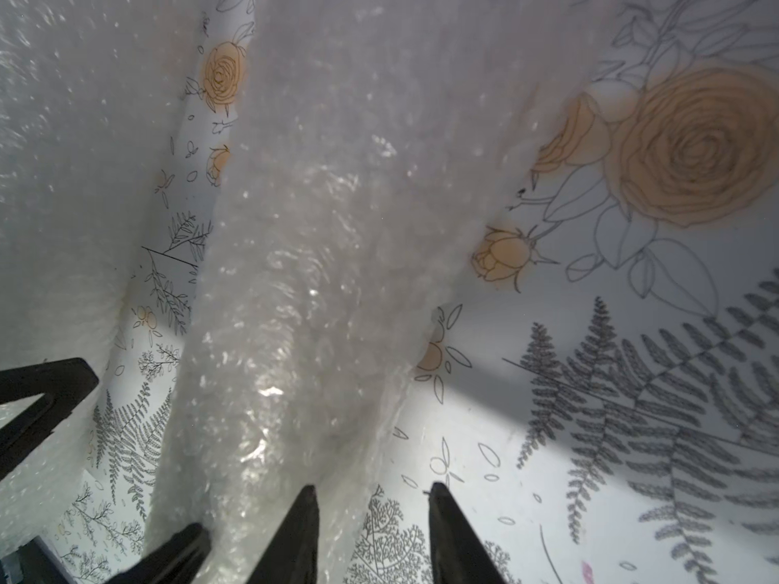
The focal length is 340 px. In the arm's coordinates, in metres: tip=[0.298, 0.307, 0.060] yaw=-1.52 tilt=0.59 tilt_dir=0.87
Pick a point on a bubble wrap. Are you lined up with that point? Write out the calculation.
Bubble wrap: at (43, 111)
Where the gripper would land: (423, 434)
Error right in the picture ≈ -0.135 m
Error up in the picture ≈ 0.118 m
Picture right, in the arm's axes = (cos(yaw), sin(yaw)) = (cos(-1.52), sin(-1.52)) = (0.051, -0.999)
Picture up, in the arm's axes = (-sin(yaw), cos(yaw)) = (0.999, 0.051)
Move = error right × picture right + error up × picture up = -0.135 × (0.051, -0.999) + 0.118 × (0.999, 0.051) = (0.111, 0.141) m
Target = tip + move = (0.298, 0.307) + (0.111, 0.141) = (0.409, 0.448) m
Length of the move = √(0.111² + 0.141²) = 0.179 m
Lined up (within 0.02 m)? 0.179 ≥ 0.02, so no
